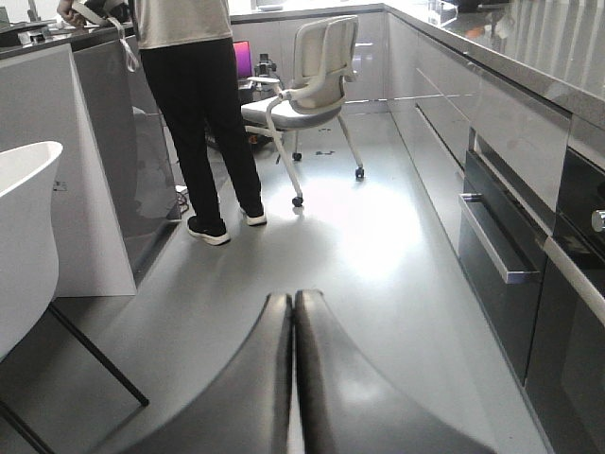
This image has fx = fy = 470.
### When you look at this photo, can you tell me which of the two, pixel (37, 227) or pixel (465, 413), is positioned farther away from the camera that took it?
Pixel (465, 413).

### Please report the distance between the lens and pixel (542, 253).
About 3.1 feet.

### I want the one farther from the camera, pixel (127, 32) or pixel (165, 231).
Pixel (165, 231).

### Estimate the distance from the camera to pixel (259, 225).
About 7.3 feet.

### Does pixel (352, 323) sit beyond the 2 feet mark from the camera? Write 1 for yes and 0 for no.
1

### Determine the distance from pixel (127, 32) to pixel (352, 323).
About 4.5 feet.

